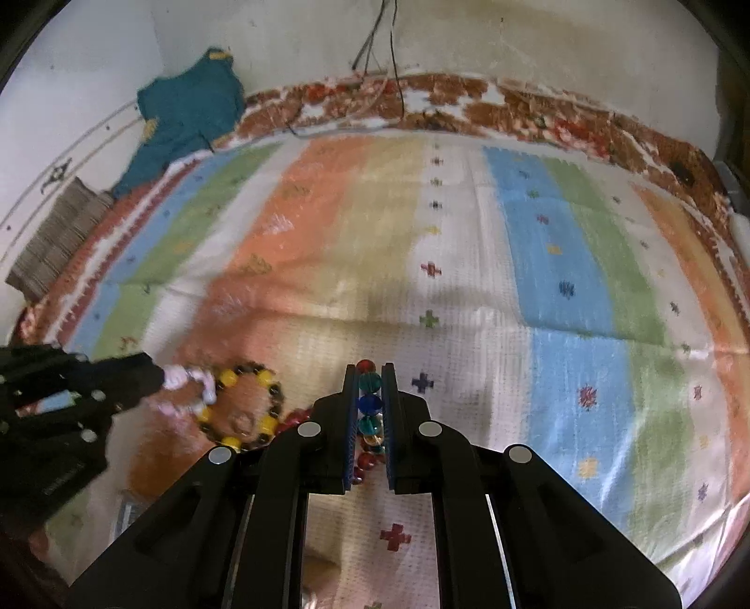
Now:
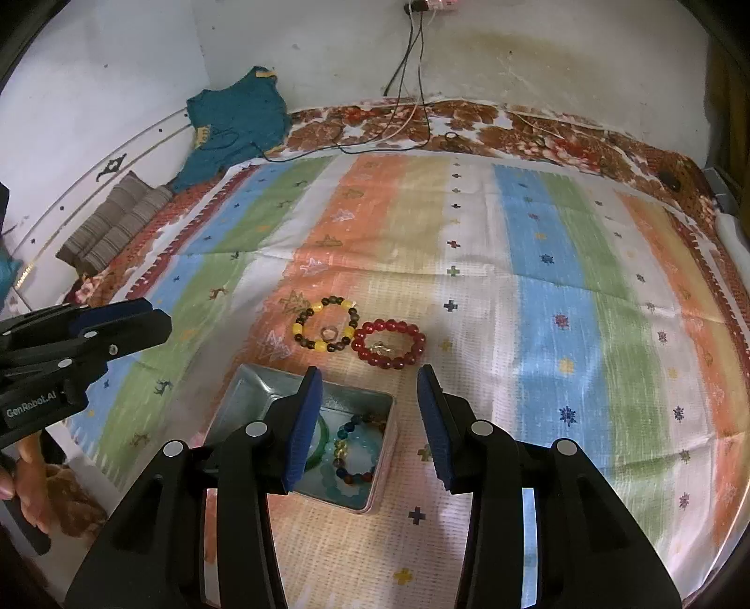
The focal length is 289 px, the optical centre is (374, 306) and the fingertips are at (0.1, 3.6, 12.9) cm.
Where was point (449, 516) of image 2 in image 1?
out of view
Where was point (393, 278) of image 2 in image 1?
[334, 333]
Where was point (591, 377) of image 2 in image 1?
[616, 476]
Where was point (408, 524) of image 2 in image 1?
out of view
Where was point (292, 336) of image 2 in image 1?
[198, 423]
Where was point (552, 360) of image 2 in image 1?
[571, 464]
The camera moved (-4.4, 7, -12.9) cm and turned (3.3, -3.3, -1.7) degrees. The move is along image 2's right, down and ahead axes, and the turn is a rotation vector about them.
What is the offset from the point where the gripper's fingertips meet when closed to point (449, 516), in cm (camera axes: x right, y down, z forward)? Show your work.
Same point in image 1: out of view, so can't triangulate
Estimated depth ≈ 17.9 cm
Right of the camera ≈ 6.0 cm
Down from the camera ≈ 16.8 cm
From the fingertips = (right, down, depth) − fingertips = (6.0, 16.8, 17.9) − (0.1, 3.6, 12.9) = (5.9, 13.2, 5.0) cm
Would the fingertips close on that exact spot? no
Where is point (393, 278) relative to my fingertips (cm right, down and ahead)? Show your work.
Same point in image 1: (334, 333)
Lens distortion: small
Corrected for the turn = (334, 333) rotated by (-3.3, 3.3, 1.7) degrees = (350, 349)
Parallax in y = 349 − 278 = 71 px
Pixels from centre = 349 − 306 = 43 px
Depth = (focal length × move down − pixels from centre × move ahead) ÷ parallax = (289 × 7 − 43 × (-12.9)) ÷ 71 = (2023 − (-554.7)) ÷ 71 = 2577.7 ÷ 71 = 36.3 cm
Right of the camera = (x − centre x) × depth ÷ focal length = (393 − 374) × 36.3 ÷ 289 = 2.4 cm
Down from the camera = (y − centre y) × depth ÷ focal length = (278 − 306) × 36.3 ÷ 289 = -3.5 cm
From the fingertips = (right, down, depth) − fingertips = (2.4, -3.5, 36.3) − (0.1, 3.6, 12.9) = (2.3, -7.1, 23.4) cm
Would the fingertips close on that exact spot? no
